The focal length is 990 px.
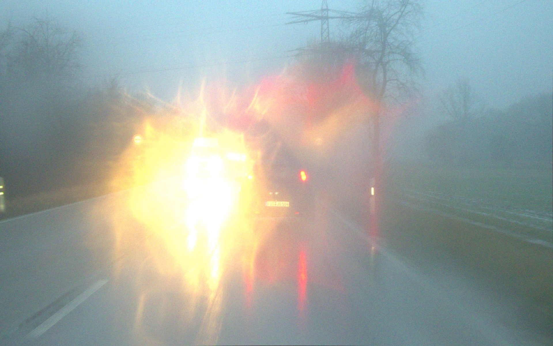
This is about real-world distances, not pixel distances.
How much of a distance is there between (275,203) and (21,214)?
768 centimetres

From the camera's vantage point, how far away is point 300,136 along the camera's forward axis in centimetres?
5740

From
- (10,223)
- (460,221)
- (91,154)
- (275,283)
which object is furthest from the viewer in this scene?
(91,154)

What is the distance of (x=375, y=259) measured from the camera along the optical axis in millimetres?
24585

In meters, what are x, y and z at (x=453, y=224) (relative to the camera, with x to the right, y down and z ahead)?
(3.39, 0.98, 18.99)

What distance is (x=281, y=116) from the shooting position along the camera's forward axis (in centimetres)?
5716

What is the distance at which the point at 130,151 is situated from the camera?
5727 cm

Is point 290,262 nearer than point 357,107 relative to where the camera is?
Yes

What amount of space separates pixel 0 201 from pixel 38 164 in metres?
1.28

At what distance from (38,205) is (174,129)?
32876 mm

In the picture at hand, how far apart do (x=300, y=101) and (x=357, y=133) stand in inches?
148

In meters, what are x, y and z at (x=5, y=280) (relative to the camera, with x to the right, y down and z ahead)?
(-3.29, 1.30, 11.96)

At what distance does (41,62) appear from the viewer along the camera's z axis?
44.0 meters

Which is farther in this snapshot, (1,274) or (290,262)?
(290,262)

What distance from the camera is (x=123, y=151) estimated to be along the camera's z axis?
57211 mm

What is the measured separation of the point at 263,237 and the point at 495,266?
8.12 m

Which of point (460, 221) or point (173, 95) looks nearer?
point (460, 221)

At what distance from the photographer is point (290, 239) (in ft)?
66.9

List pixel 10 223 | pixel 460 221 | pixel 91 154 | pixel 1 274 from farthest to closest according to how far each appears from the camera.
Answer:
pixel 91 154, pixel 10 223, pixel 460 221, pixel 1 274

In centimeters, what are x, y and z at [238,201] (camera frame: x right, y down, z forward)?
(-80, 59, 2051)

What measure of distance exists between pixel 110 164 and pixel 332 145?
12929 millimetres

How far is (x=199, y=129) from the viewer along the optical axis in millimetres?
57569

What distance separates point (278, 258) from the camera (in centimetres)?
2037
